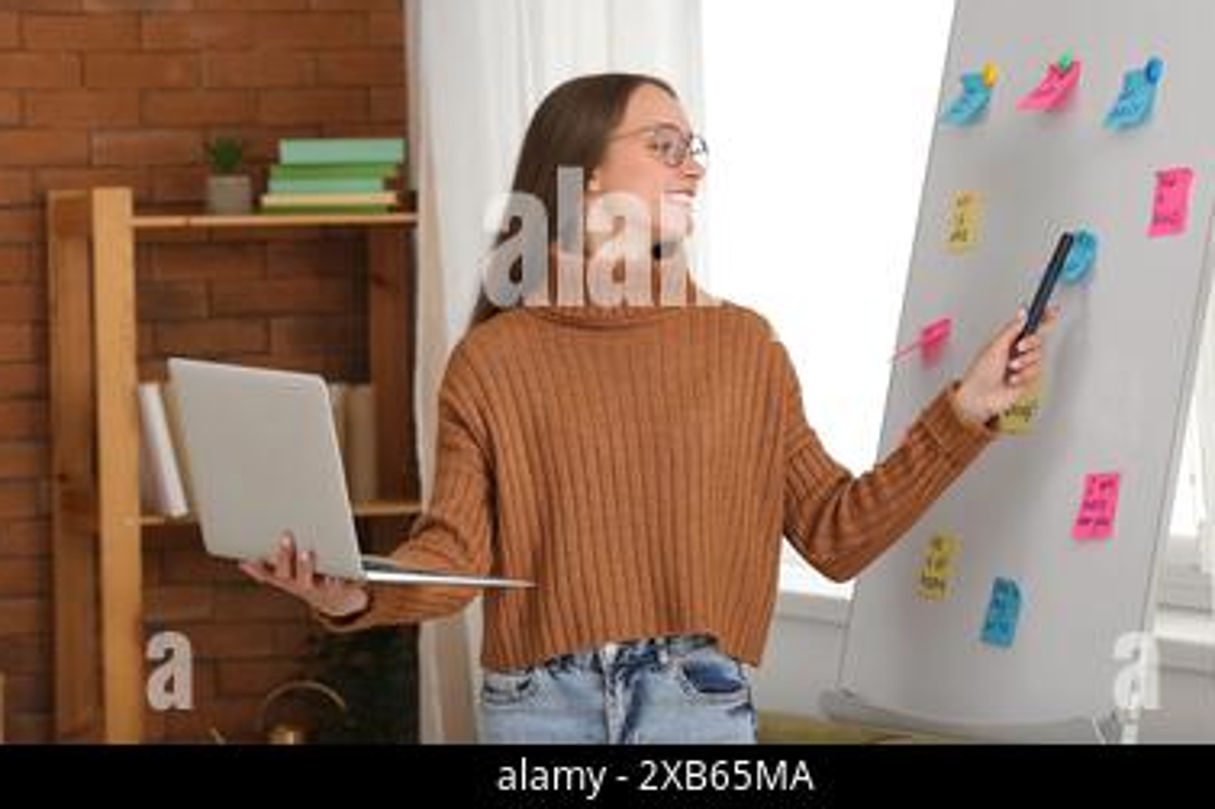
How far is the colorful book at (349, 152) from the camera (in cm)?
523.8
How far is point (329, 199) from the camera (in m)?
5.223
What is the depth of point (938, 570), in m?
3.324
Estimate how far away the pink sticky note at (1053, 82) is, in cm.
327.5
